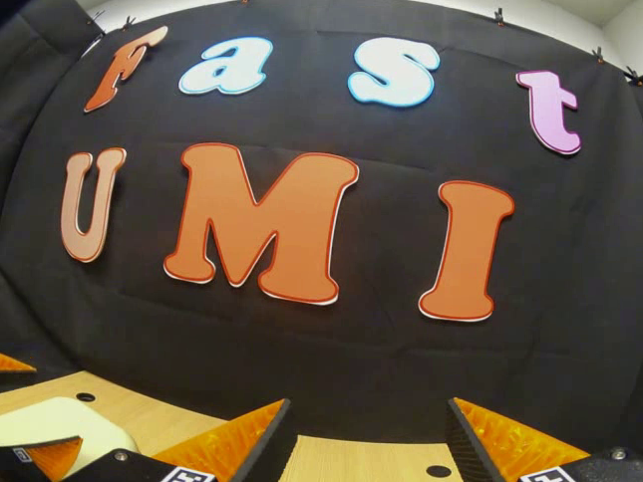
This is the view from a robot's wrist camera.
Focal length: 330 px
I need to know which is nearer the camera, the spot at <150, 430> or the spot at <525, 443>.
spot at <525, 443>
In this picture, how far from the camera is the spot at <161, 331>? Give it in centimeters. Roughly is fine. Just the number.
61
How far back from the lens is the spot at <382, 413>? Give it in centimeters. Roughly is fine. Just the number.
58
